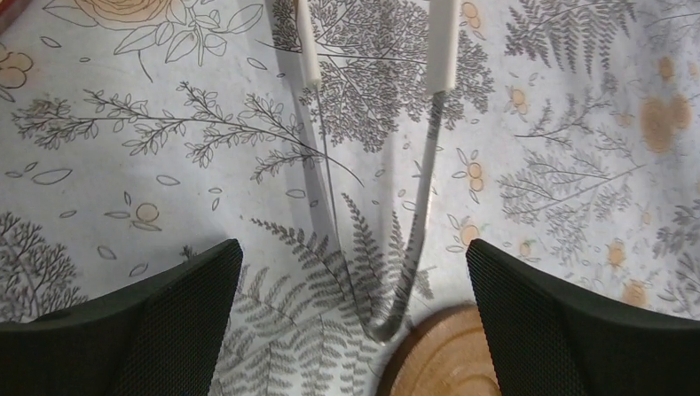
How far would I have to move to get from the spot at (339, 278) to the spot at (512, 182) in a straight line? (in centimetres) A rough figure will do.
Roughly 12 centimetres in a straight line.

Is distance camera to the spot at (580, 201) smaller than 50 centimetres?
yes

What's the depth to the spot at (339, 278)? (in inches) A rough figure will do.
The spot at (339, 278) sits about 7 inches away.

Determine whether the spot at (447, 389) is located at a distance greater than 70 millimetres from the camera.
yes

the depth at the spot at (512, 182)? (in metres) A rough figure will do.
Estimated at 0.22 metres.

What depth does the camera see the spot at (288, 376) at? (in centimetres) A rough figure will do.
The camera is 16 centimetres from the spot at (288, 376).

